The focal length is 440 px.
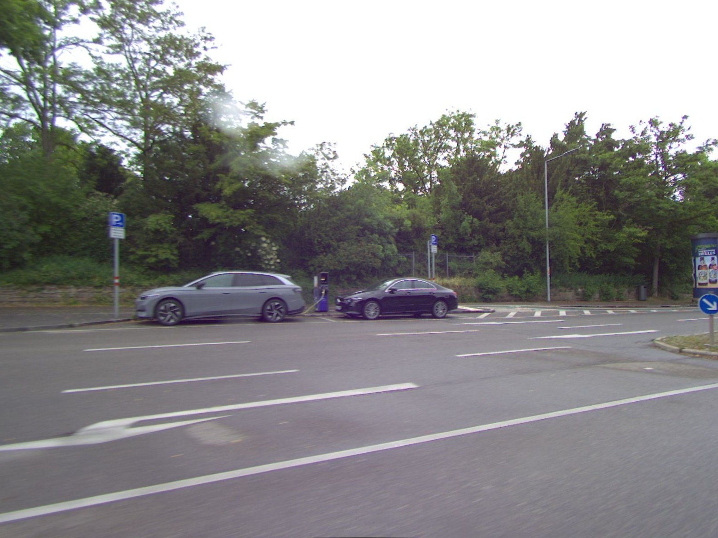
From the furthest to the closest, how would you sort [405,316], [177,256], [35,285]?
1. [177,256]
2. [35,285]
3. [405,316]

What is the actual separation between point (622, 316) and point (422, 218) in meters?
12.7

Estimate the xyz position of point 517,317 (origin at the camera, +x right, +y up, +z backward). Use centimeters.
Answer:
(546, -160, -1508)

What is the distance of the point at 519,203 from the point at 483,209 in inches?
85.4

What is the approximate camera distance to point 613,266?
3156 cm

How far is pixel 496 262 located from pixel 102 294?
69.2 feet

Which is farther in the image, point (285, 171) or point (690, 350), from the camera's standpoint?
point (285, 171)

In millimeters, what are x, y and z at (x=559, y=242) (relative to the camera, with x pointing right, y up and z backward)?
(11857, 1505, -25868)

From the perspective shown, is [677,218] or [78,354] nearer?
[78,354]

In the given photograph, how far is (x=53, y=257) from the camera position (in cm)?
1806

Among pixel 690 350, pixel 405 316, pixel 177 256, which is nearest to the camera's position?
pixel 690 350

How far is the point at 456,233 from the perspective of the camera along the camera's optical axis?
28405 mm

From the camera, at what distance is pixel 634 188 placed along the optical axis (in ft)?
92.7

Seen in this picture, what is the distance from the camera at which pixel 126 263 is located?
63.3 feet

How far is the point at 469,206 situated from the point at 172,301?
65.9 ft

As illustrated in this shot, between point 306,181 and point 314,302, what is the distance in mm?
7269

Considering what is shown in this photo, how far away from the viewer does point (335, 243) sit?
76.1 feet

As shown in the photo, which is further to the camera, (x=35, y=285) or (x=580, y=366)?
(x=35, y=285)

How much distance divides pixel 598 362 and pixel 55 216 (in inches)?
824

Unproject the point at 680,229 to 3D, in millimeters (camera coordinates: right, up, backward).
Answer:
(22711, 2650, -30820)

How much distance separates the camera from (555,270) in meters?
28.9

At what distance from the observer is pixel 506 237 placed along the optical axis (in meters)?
26.7

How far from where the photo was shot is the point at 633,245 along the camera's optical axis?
29.6 metres
